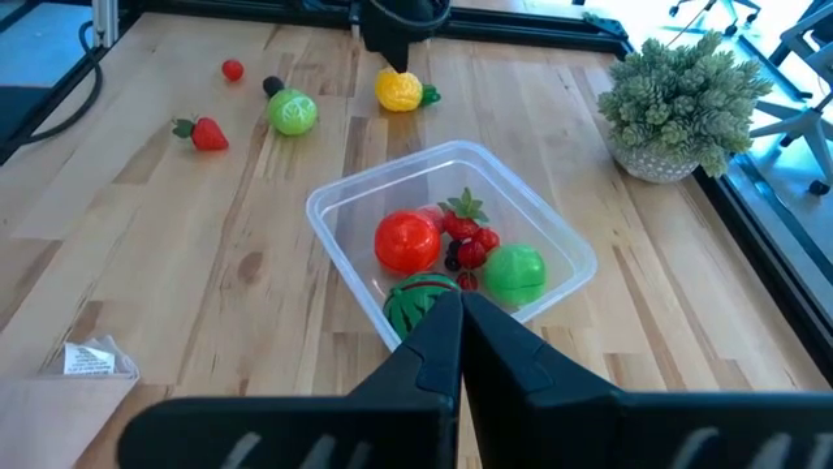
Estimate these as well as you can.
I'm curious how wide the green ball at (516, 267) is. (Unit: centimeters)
5.0 centimeters
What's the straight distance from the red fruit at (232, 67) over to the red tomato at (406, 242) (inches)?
15.1 inches
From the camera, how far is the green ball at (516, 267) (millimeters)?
342 millimeters
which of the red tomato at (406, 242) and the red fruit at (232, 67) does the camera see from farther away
the red fruit
